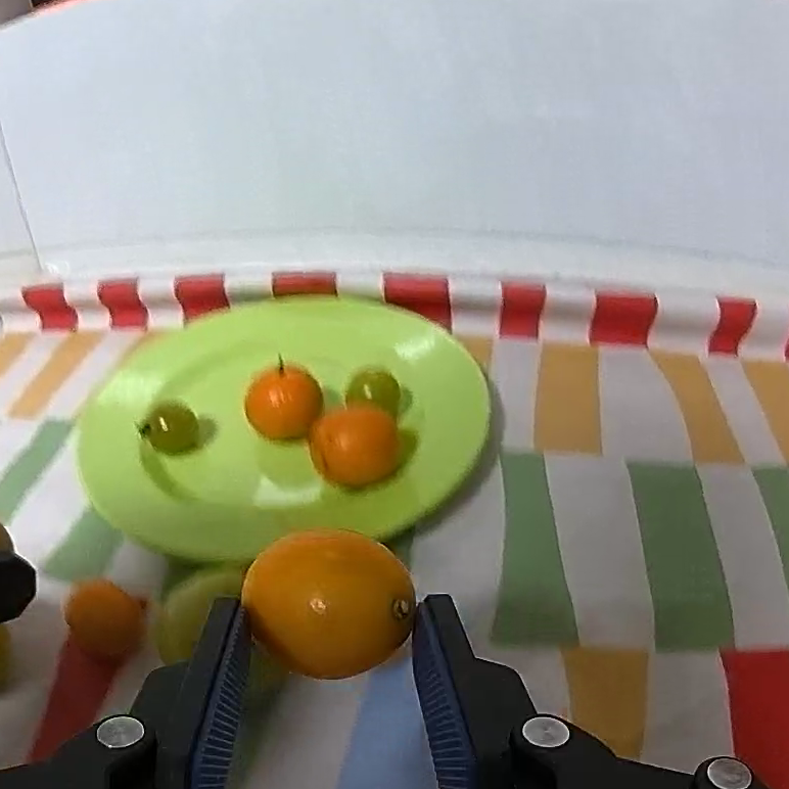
What's the grasp width for the large orange seen at <324, 597>?
A. 33 mm
B. 55 mm
C. 20 mm
-> A
What's the range from the camera to the large orange seen at <324, 597>?
A. 207 mm
B. 112 mm
-> B
closer one? the yellow-green fruit seen at <182, 610> / the striped cloth
A. the yellow-green fruit
B. the striped cloth
-> A
